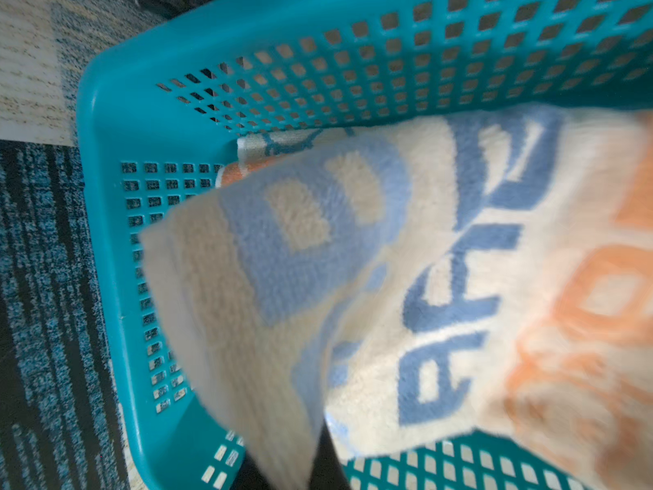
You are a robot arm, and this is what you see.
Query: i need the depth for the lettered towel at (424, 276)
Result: ~103 millimetres
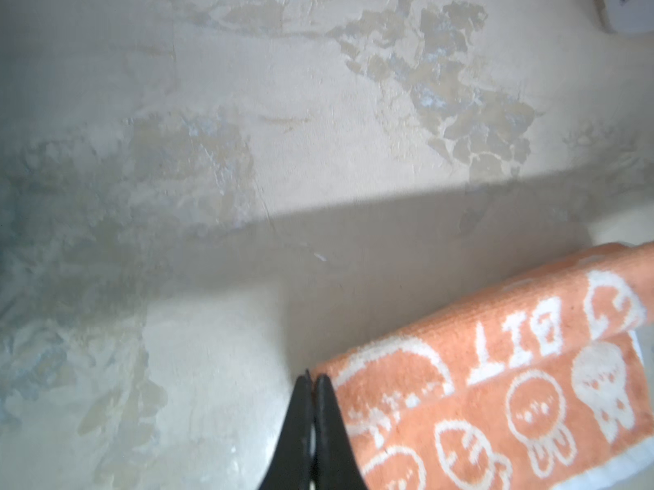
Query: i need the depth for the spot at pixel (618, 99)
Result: ~243 millimetres
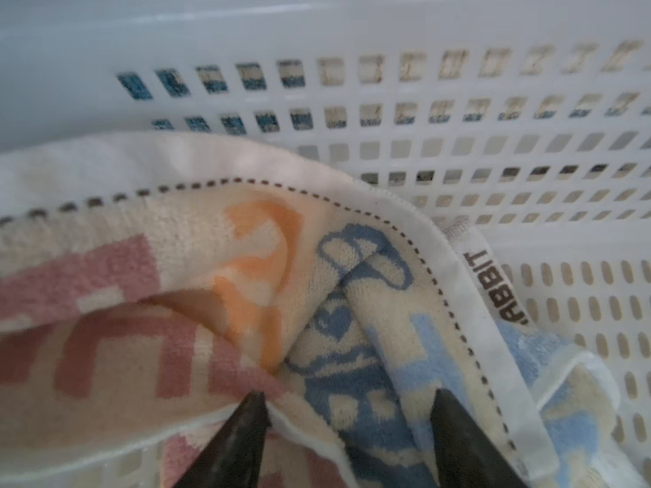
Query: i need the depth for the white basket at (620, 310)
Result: ~132 millimetres
